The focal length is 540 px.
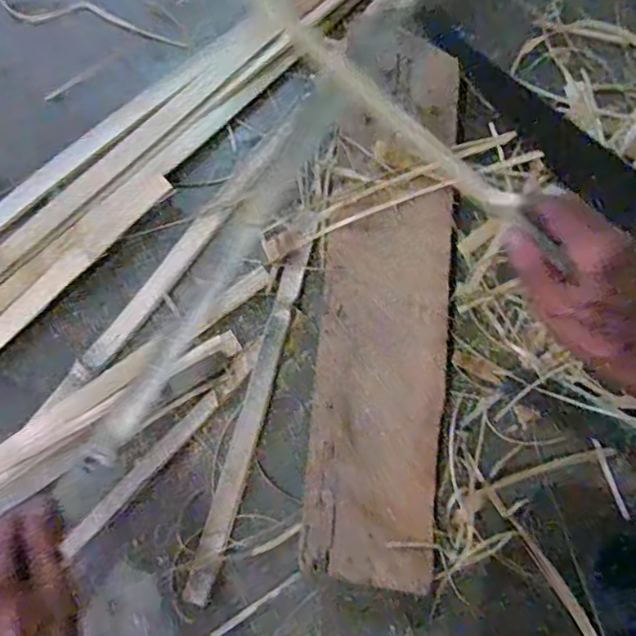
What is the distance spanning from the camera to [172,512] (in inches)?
20.39

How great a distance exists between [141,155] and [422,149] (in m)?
0.294

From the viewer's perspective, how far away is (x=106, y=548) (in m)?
0.508

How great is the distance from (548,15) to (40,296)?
0.639 meters

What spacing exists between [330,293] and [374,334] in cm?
5.8

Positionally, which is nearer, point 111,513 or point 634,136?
point 111,513

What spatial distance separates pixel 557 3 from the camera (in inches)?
24.50

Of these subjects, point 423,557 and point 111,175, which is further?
point 111,175

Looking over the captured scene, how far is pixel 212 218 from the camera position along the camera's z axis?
0.577 metres

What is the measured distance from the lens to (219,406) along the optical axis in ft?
1.770

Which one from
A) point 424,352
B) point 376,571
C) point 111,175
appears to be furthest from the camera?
point 111,175

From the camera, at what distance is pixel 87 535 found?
0.505 m

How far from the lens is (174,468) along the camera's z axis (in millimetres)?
526

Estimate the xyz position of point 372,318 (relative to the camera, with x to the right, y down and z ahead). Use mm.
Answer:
(52, 0, 515)

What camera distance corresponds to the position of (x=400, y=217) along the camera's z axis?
0.532 meters

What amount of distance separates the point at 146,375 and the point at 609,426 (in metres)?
0.457

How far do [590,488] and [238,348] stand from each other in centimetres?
37.1

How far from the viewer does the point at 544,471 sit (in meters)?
0.531

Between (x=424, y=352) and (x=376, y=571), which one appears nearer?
(x=376, y=571)

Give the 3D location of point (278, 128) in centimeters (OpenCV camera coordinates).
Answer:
(-4.3, -20.7, 59.4)

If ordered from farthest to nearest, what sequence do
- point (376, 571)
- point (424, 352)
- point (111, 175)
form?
point (111, 175) → point (424, 352) → point (376, 571)

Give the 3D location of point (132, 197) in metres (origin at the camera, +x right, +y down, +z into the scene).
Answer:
(-0.196, -0.127, 0.573)

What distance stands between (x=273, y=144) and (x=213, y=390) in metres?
0.272
